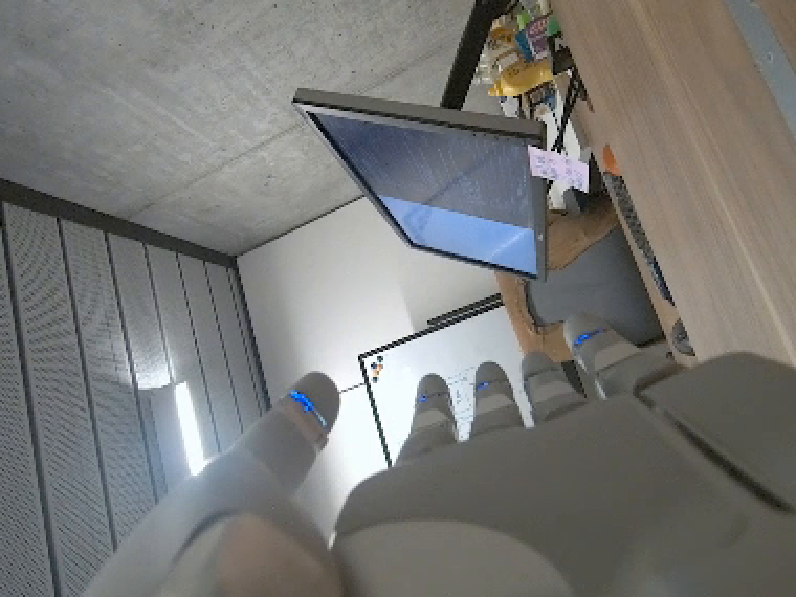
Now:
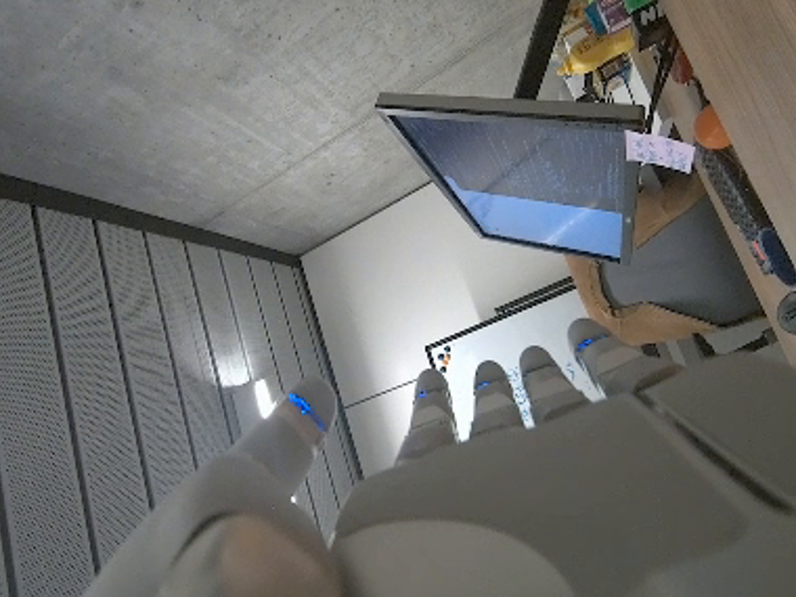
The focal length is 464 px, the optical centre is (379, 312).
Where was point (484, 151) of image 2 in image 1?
[403, 158]
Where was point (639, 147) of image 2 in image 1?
[542, 164]
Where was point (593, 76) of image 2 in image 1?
[522, 100]
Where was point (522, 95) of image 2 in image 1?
[447, 106]
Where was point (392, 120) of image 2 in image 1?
[312, 118]
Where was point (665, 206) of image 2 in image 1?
[585, 231]
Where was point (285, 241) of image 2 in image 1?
[220, 241]
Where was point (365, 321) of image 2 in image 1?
[300, 327]
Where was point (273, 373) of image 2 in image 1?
[198, 377]
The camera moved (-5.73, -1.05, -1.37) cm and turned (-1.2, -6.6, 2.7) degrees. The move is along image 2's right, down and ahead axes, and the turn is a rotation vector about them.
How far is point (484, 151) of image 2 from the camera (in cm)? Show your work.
Match in image 1: (403, 158)
Lens distortion: small, but non-square pixels can throw off triangulation
Depth by eye ≈ 74.3 cm
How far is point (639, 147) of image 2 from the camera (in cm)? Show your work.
Match in image 1: (542, 164)
Lens distortion: small, but non-square pixels can throw off triangulation
Depth by eye ≈ 58.5 cm
